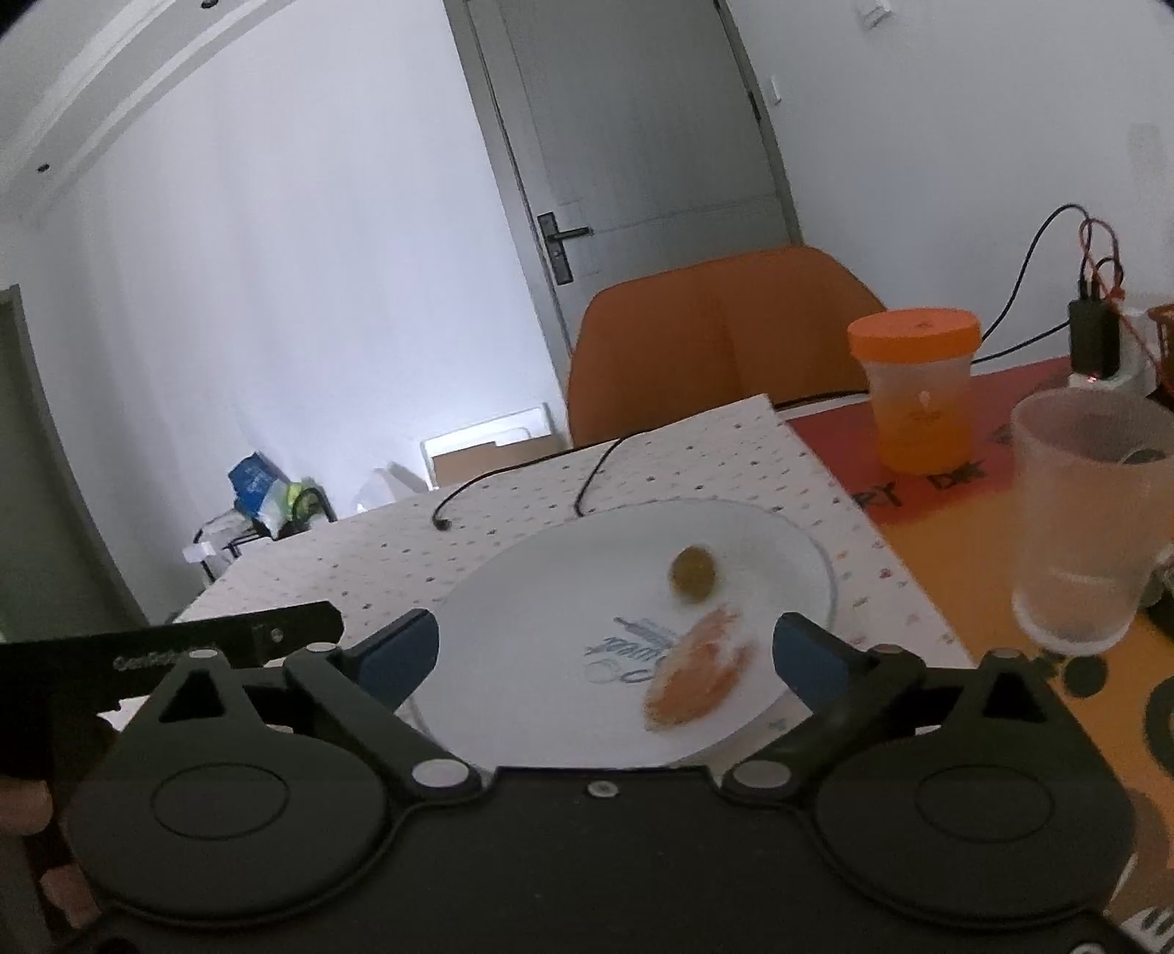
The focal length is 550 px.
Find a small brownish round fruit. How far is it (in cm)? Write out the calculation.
Pixel: (695, 571)
Opposite edges: (693, 546), (693, 602)
Span in the image = 602 − 546 = 56 px
Real span ≈ 3.1 cm
Distance = focal length × real span ÷ span in the image = 550 × 3.1 ÷ 56 = 30.4 cm
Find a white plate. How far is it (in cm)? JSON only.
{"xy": [540, 680], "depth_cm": 26.5}
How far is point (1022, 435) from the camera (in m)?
0.166
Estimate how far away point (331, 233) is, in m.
1.576
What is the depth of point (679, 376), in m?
0.740
